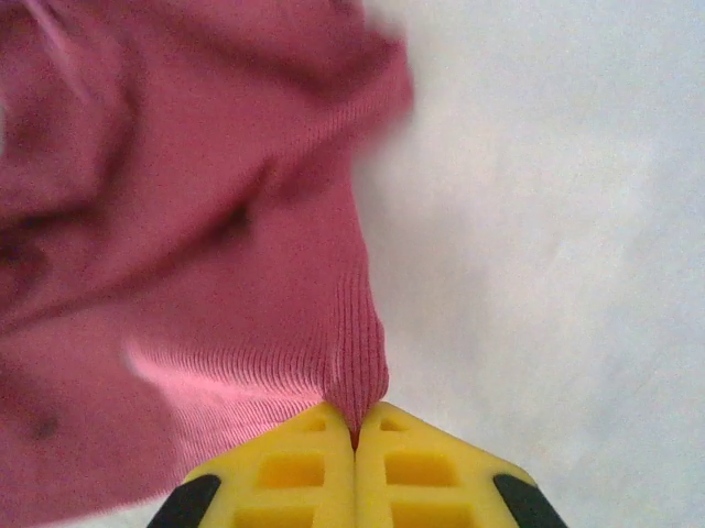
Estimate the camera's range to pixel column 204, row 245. about 21.2 cm
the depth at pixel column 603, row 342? about 19.6 cm
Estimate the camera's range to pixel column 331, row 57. about 20.0 cm
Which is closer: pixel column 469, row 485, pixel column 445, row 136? pixel column 469, row 485
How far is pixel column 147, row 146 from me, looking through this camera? about 21.4 cm
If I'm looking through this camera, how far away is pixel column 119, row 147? about 21.7 cm
